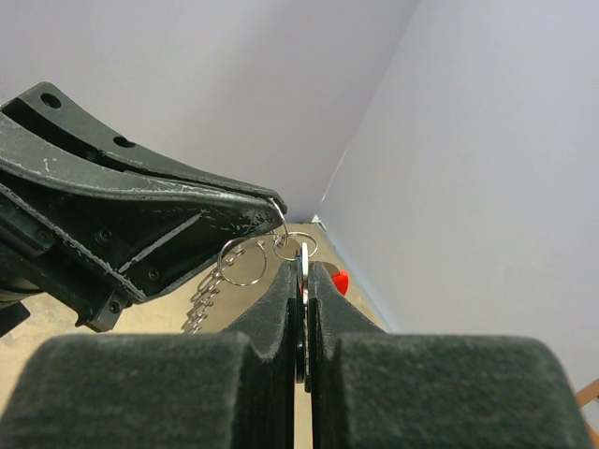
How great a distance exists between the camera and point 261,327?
0.081 metres

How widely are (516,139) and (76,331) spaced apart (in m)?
0.740

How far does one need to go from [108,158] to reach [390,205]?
0.700 metres

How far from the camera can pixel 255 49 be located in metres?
0.654

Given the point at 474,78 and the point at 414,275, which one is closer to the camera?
the point at 474,78

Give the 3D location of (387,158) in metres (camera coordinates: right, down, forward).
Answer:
(0.181, -0.156, 0.809)

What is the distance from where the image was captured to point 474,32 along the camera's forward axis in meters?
0.637

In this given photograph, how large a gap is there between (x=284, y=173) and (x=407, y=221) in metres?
0.309

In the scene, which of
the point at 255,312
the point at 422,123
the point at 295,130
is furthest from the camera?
the point at 295,130

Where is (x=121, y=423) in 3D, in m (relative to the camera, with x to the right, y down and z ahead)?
(-0.015, 0.016, 0.029)

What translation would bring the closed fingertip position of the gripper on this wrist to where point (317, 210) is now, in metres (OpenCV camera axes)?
(0.034, -0.070, 0.873)

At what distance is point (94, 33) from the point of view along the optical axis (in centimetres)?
53.5

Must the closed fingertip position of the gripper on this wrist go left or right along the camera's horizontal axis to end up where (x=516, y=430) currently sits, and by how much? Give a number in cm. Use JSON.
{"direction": "right", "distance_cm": 1.8}

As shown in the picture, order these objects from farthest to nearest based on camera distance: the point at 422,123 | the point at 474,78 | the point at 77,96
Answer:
the point at 422,123 > the point at 474,78 > the point at 77,96

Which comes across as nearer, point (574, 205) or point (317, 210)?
point (574, 205)

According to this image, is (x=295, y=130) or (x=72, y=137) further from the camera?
(x=295, y=130)

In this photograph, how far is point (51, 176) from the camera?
0.139m

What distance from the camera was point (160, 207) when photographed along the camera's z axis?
6.32 inches

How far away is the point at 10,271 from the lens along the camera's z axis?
17.0 centimetres

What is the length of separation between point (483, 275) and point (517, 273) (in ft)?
0.188

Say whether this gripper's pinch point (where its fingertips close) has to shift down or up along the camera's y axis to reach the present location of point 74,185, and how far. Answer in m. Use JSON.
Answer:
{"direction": "up", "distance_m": 0.033}

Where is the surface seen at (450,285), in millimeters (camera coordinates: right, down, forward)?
(270, 105, 683)

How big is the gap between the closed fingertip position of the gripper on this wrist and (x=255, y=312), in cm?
6.0

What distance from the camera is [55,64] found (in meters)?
0.538

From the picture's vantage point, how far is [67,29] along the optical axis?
517 millimetres

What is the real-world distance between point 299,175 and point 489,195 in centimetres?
44.1

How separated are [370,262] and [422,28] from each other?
50.3cm
